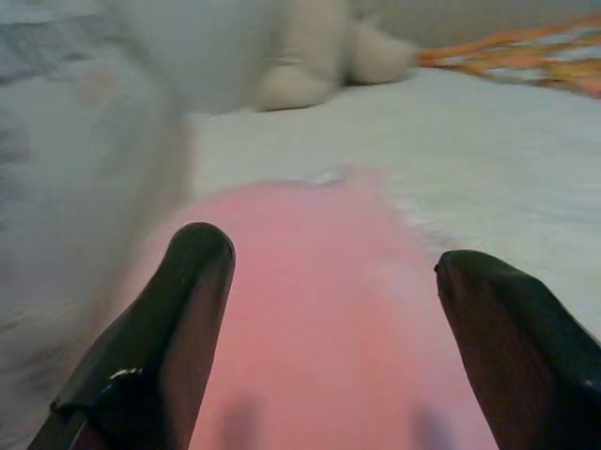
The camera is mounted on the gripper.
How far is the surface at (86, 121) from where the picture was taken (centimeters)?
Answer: approx. 50.4 cm
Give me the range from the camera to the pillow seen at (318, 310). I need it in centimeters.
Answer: approx. 19.3 cm
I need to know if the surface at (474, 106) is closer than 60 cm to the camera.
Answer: no
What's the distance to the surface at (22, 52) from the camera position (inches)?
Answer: approx. 16.9 in
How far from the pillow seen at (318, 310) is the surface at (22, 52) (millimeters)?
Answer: approx. 466 mm
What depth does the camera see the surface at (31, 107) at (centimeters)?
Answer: approx. 39.1 cm
